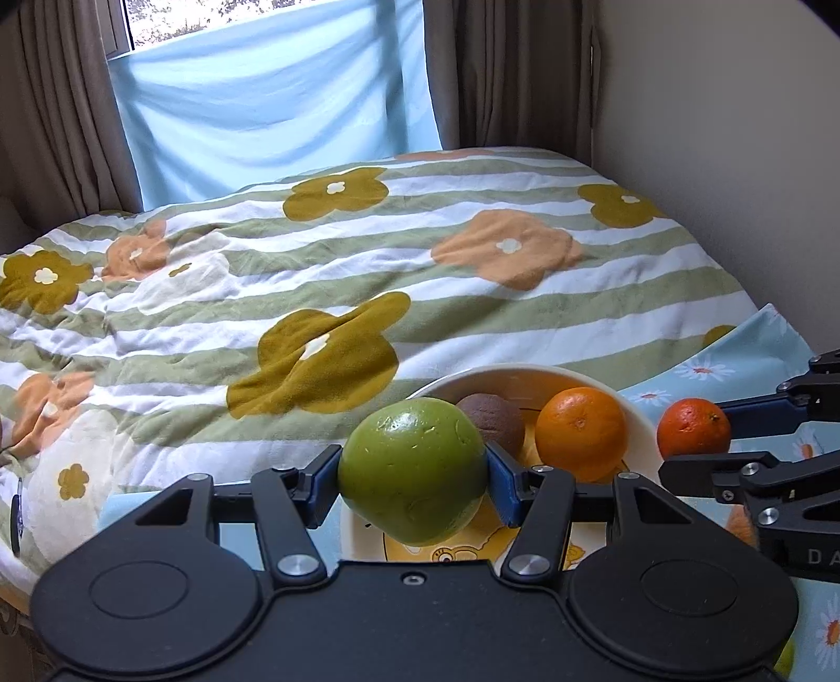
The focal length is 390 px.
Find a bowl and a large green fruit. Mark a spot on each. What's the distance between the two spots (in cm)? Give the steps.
Bowl: at (529, 387), depth ≈ 24.6 cm
Large green fruit: at (412, 467), depth ≈ 11.4 cm
Offset across the image ≈ 7.7 cm
Depth offset = 24.6 - 11.4 = 13.2 cm
Total distance = √(offset across the image² + depth offset²) = √(7.7² + 13.2²) = 15.3 cm
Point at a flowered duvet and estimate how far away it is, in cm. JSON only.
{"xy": [226, 337], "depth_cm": 61.1}
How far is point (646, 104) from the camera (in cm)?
78.2
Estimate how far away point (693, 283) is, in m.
0.56
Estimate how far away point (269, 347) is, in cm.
58.9
